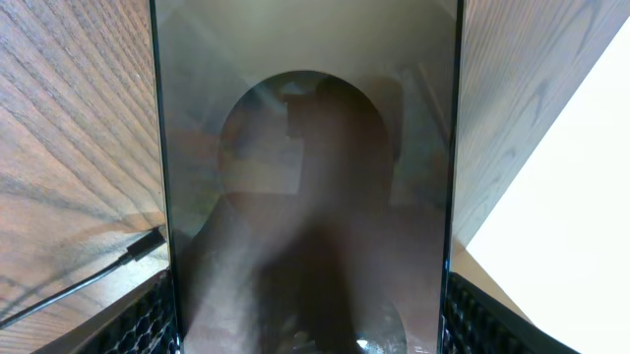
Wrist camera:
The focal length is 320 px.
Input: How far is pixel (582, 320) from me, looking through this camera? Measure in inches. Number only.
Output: 26.9
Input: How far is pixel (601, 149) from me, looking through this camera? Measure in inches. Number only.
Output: 18.2
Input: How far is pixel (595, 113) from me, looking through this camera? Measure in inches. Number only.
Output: 17.5
